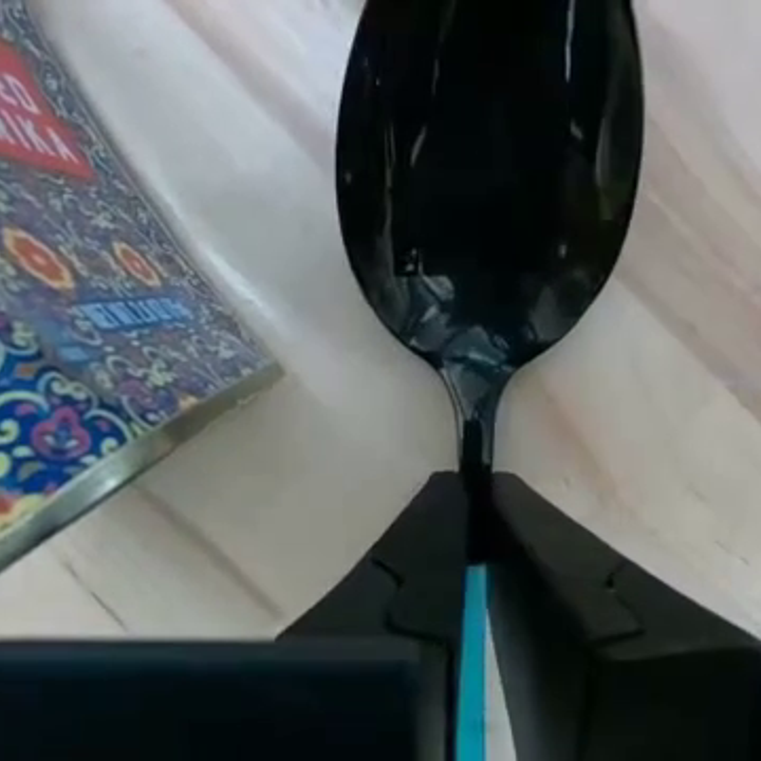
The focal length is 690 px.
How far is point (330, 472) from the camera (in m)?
0.12
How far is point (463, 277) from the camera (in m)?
0.10
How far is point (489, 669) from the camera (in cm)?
12.1
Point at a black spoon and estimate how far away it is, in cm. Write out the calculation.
Location: (491, 106)
Edge pixels: (358, 281), (605, 281)
Apparent span = 605 − 358 = 247 px
Actual span ≈ 3.7 cm
Depth = focal length × actual span ÷ apparent span = 690 × 3.7 ÷ 247 = 10.3 cm
